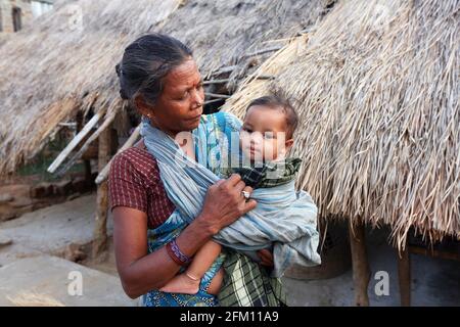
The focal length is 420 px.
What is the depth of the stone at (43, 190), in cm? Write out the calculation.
Endpoints: (30, 193), (52, 188)
Real size ≈ 37.9 cm
Apparent size = √((52 - 30)² + (193 - 188)²) = 23 px
Distance = focal length · real size / apparent size = 420 · 37.9 / 23 = 692.1 cm
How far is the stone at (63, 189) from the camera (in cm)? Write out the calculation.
Endpoints: (56, 187), (72, 187)
Real size ≈ 27.5 cm
Apparent size = 72 - 56 = 16 px
Distance = focal length · real size / apparent size = 420 · 27.5 / 16 = 721.9 cm
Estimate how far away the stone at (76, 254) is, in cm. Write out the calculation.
Endpoints: (64, 252), (85, 252)
Real size ≈ 25.4 cm
Apparent size = 85 - 64 = 21 px
Distance = focal length · real size / apparent size = 420 · 25.4 / 21 = 508.0 cm
